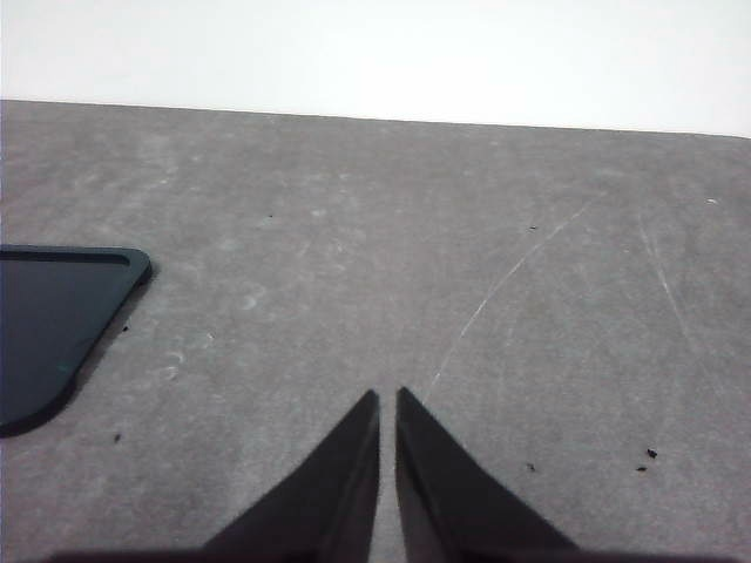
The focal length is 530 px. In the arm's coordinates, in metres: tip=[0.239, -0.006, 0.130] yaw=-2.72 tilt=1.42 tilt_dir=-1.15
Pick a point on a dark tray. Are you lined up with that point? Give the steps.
Dark tray: at (61, 292)
Going straight down, the gripper lands: below the picture
Gap right in the picture ≈ -0.206 m
Gap up in the picture ≈ 0.195 m
Picture right, in the arm's axes = (cos(yaw), sin(yaw)) = (cos(-2.72), sin(-2.72)) = (-0.912, -0.409)
Picture up, in the arm's axes = (-sin(yaw), cos(yaw)) = (0.409, -0.912)
Move = gap right × picture right + gap up × picture up = -0.206 × (-0.912, -0.409) + 0.195 × (0.409, -0.912) = (0.268, -0.094) m
New position = tip + move = (0.239, -0.006) + (0.268, -0.094) = (0.507, -0.100) m
Distance to move = √(0.268² + (-0.094)²) = 0.284 m
Lined up (within 0.02 m)? 0.284 ≥ 0.02, so no
